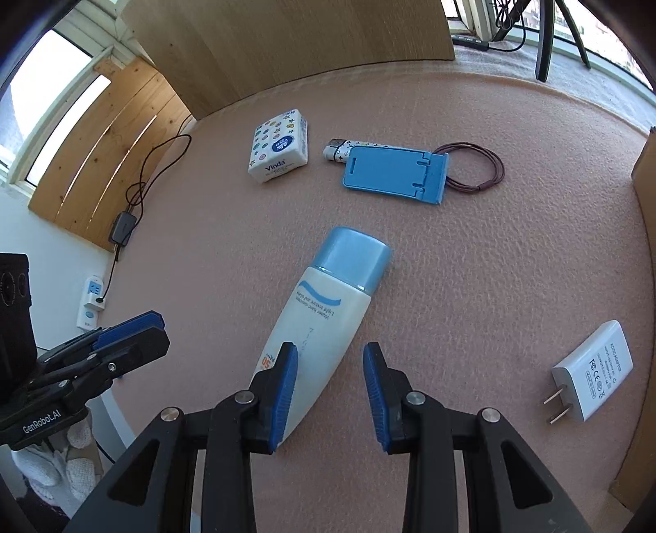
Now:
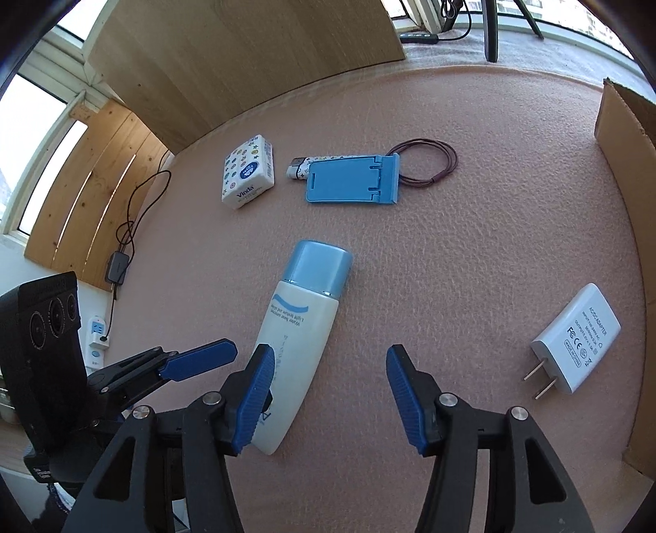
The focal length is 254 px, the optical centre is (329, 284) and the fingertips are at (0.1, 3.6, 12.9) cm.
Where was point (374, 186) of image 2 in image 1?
[419, 183]
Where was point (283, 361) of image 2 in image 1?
[305, 355]
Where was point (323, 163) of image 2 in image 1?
[366, 149]
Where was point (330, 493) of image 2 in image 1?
[331, 495]
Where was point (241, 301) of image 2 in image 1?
[257, 281]
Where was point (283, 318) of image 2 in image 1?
[310, 308]
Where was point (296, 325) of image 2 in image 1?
[324, 318]
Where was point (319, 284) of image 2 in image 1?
[353, 277]
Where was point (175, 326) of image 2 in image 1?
[181, 297]
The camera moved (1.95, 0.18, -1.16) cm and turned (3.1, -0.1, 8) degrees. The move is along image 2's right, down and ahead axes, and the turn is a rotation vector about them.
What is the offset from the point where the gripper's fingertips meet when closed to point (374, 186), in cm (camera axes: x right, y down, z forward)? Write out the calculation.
Same point in image 1: (419, 183)
Lens distortion: too large to triangulate
Depth ≈ 16.8 cm
Right of the camera ≈ 3.2 cm
Down from the camera ≈ -6.9 cm
Offset = (right, down, depth) − fingertips = (3.2, -6.9, 16.8) − (0.1, 3.6, 12.9) = (3.1, -10.5, 3.9) cm
Between the fingers? no
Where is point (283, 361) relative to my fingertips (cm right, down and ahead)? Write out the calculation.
Same point in image 1: (305, 355)
Lens distortion: small
Without the rotation = (305, 355) rotated by (-3.1, 0.1, -8) degrees = (316, 373)
Parallax in x = 316 − 283 = 33 px
Pixels from centre = 316 − 329 = -13 px
Depth = (focal length × move right − pixels from centre × move ahead) / parallax = (254 × 1.95 − (-13) × (-1.16)) / 33 = (495.3 − 15.08) / 33 = 480.22 / 33 = 14.6 cm
Right of the camera ≈ -2.7 cm
Down from the camera ≈ 4.6 cm
Offset = (right, down, depth) − fingertips = (-2.7, 4.6, 14.6) − (0.1, 3.6, 12.9) = (-2.8, 1.0, 1.7) cm
Between the fingers? maybe
